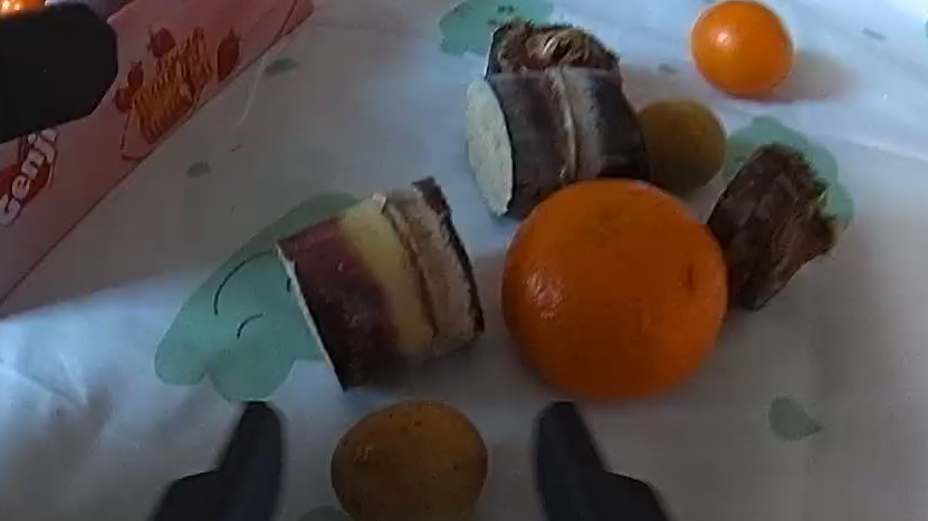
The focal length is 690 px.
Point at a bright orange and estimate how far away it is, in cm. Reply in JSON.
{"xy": [740, 40], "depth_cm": 20.8}
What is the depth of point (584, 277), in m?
0.125
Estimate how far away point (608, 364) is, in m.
0.125
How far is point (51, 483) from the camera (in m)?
0.129
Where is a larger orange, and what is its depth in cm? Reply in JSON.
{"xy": [610, 277], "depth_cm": 12.4}
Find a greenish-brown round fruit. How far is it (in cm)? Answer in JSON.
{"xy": [411, 463], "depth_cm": 10.9}
